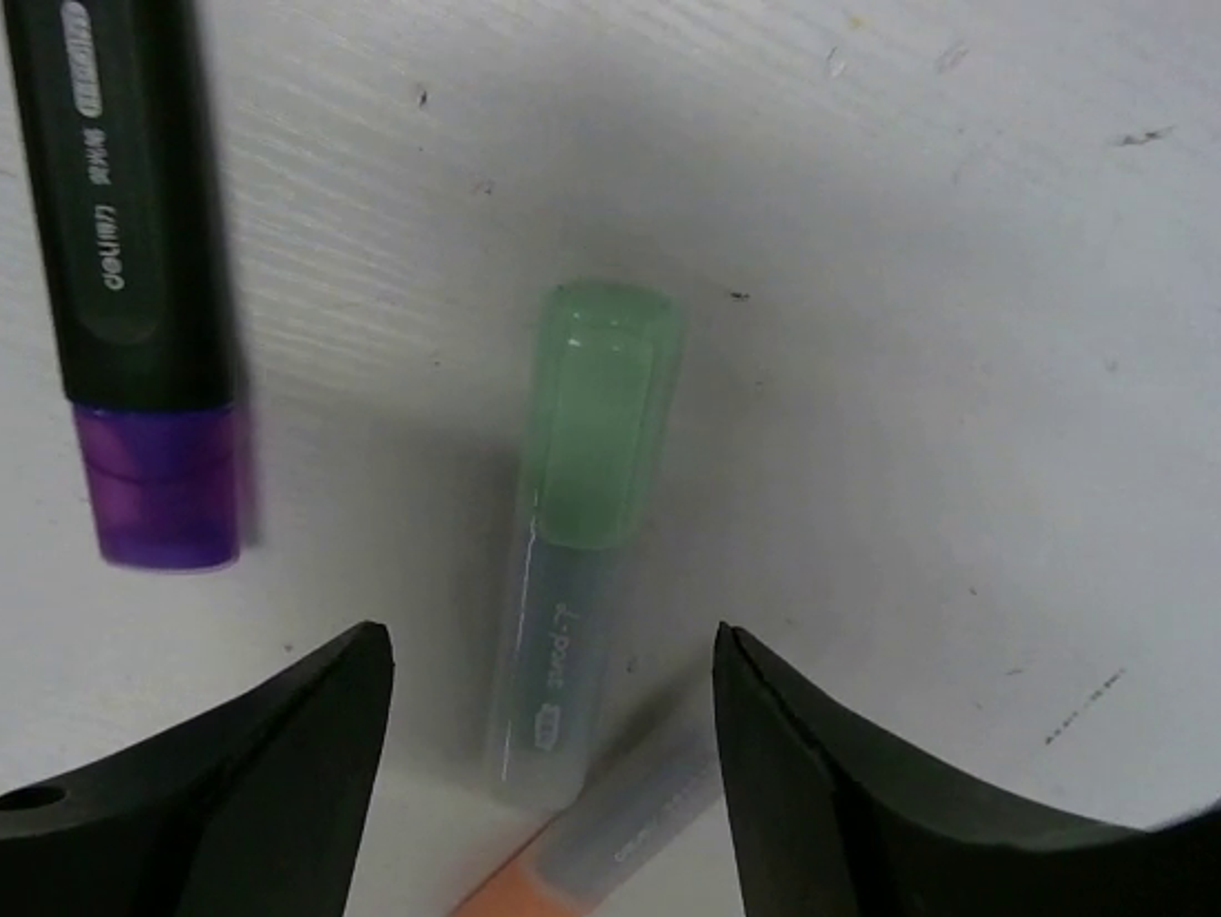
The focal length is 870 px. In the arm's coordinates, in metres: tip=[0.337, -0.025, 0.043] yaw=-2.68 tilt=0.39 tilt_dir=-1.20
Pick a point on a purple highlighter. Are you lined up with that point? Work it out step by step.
Purple highlighter: at (105, 67)
Where the gripper would land: (550, 574)
Gap right in the picture: about -0.064 m
Gap up in the picture: about 0.088 m
Picture right, in the arm's axes = (cos(yaw), sin(yaw)) = (cos(-2.68), sin(-2.68)) = (-0.895, -0.445)
Picture up, in the arm's axes = (-sin(yaw), cos(yaw)) = (0.445, -0.895)
Move = gap right * picture right + gap up * picture up = -0.064 * (-0.895, -0.445) + 0.088 * (0.445, -0.895) = (0.096, -0.050) m
Goal = tip + move = (0.337, -0.025) + (0.096, -0.050) = (0.433, -0.075) m
Length of the move = sqrt(0.096^2 + (-0.050)^2) = 0.108 m
Lined up (within 0.02 m)? 0.108 >= 0.02, so no
